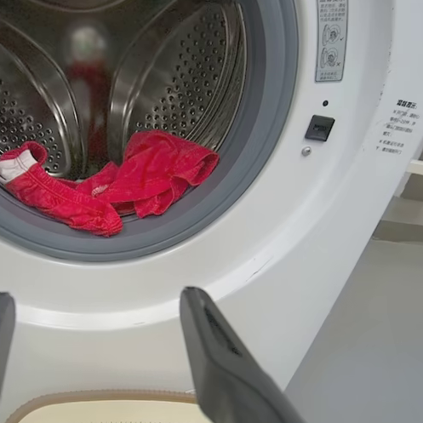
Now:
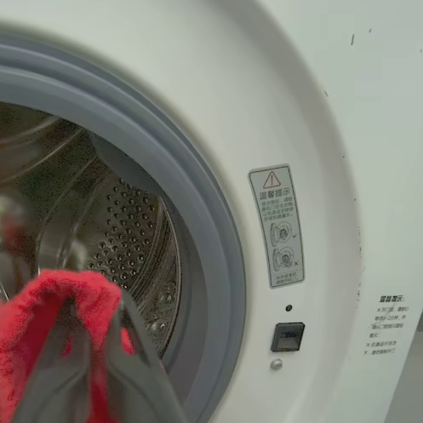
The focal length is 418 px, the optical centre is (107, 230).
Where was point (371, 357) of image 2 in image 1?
[380, 153]
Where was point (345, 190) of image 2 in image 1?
[389, 0]
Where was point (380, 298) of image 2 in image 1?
[398, 101]
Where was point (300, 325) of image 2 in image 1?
[331, 120]
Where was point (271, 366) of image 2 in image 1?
[302, 152]
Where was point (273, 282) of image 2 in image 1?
[317, 78]
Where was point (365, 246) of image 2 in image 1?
[395, 52]
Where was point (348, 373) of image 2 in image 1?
[361, 164]
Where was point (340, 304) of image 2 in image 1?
[366, 104]
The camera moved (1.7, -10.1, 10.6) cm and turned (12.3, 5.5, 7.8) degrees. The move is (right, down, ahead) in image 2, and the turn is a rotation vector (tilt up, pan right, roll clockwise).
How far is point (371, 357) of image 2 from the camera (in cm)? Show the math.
Same point in image 1: (380, 153)
Lens distortion: too large to triangulate
Estimated depth ≈ 27.7 cm
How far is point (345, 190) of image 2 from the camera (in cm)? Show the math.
Same point in image 1: (389, 0)
Lens distortion: too large to triangulate
Estimated depth ≈ 23.7 cm
